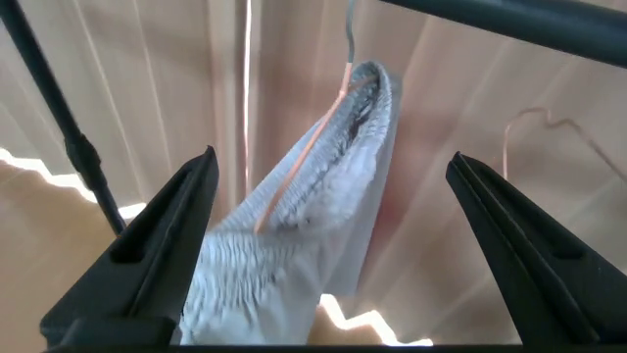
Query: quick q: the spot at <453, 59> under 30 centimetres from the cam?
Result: no
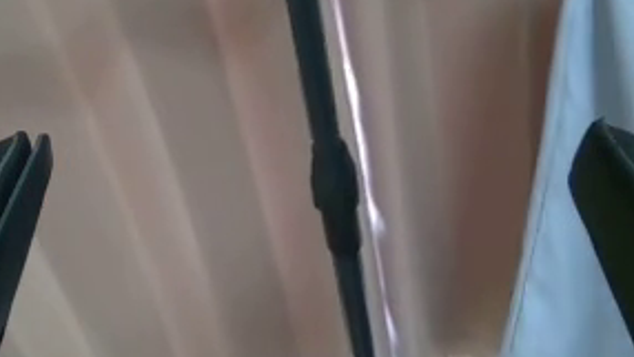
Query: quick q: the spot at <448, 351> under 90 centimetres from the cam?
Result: no
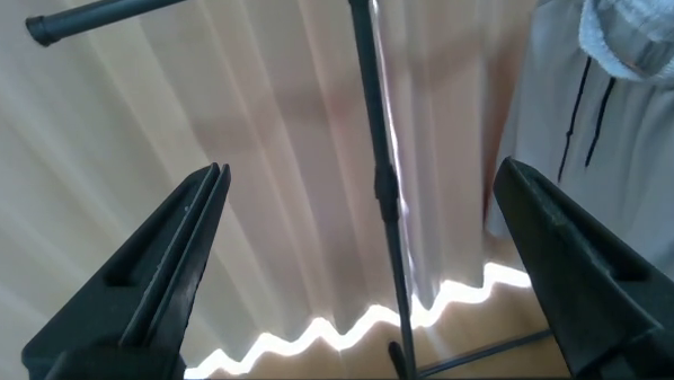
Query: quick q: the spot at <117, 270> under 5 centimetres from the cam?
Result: no
